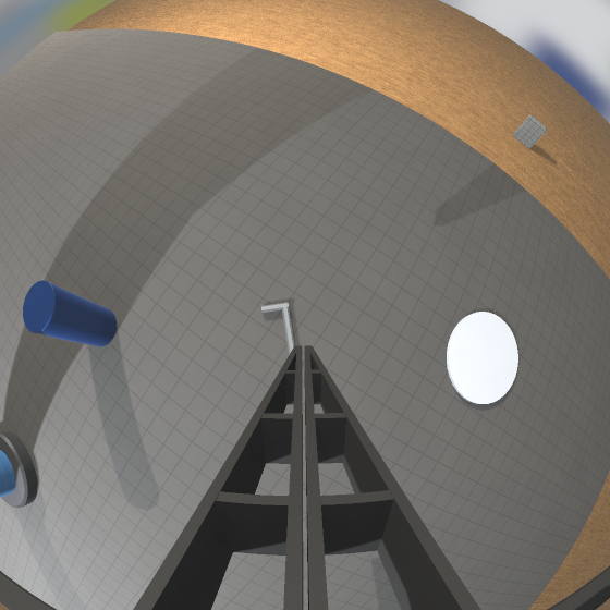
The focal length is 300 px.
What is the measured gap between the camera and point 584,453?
0.735 ft

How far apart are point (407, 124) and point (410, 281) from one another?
211 millimetres

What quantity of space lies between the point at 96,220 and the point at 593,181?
2.914 metres

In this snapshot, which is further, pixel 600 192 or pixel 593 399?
pixel 600 192

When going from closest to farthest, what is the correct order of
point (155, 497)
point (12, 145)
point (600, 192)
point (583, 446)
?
point (155, 497)
point (583, 446)
point (12, 145)
point (600, 192)

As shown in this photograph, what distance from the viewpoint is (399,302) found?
0.252m

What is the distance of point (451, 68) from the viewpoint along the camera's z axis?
151.8 cm

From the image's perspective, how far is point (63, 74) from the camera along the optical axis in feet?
1.063

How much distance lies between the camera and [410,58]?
1.491m

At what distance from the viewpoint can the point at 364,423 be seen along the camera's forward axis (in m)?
0.227

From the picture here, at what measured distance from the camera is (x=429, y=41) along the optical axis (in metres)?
1.609

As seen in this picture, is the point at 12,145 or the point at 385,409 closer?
the point at 385,409

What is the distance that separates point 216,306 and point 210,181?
0.129 m

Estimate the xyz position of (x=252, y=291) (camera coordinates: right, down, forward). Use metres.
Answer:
(-0.044, -0.011, 0.246)

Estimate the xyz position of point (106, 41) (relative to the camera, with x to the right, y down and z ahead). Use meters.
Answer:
(-0.427, -0.565, 0.351)

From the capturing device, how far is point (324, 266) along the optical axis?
0.836ft

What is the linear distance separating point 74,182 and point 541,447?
0.623 meters
